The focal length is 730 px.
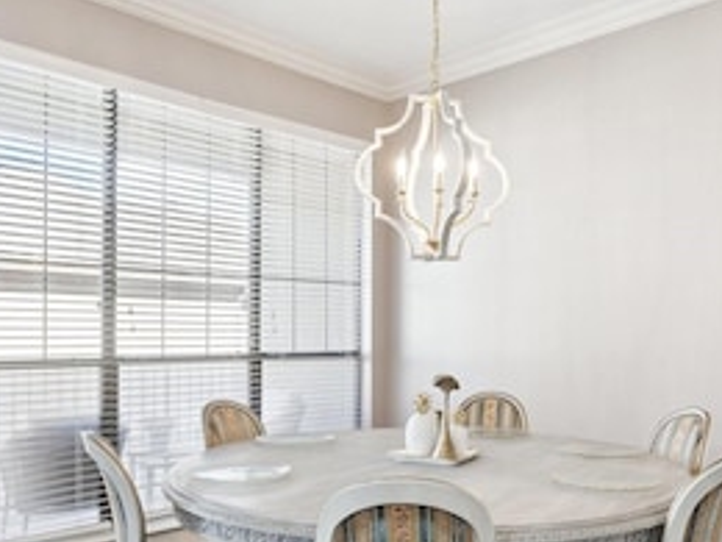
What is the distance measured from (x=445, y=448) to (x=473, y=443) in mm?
467

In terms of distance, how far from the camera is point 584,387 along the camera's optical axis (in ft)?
13.2

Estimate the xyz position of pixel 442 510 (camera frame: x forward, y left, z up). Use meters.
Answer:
(1.47, -0.18, -0.51)

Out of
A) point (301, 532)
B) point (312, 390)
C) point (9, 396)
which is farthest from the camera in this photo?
point (312, 390)

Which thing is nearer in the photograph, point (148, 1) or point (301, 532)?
point (301, 532)

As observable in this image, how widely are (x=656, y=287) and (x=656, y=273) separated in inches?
2.9

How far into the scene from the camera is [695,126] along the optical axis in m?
3.69

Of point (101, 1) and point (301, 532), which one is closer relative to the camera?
point (301, 532)

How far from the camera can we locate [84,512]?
371 cm

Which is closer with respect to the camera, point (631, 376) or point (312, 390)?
point (631, 376)

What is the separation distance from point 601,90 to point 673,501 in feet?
9.35

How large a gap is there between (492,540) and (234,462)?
1239 mm

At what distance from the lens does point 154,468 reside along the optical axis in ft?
13.0

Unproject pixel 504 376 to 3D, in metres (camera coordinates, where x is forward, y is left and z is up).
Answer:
(4.44, -0.90, -0.68)

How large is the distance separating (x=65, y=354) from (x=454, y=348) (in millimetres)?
2329

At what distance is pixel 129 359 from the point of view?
3.93 metres

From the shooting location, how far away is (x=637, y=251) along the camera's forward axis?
12.6ft

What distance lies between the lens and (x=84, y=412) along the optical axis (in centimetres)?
375

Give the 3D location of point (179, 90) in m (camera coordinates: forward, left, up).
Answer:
(4.24, 0.98, 0.95)

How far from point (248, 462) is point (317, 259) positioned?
2541 mm

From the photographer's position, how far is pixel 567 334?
4124 mm

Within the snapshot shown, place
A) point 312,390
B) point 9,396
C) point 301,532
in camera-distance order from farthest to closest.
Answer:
1. point 312,390
2. point 9,396
3. point 301,532

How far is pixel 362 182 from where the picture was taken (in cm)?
293
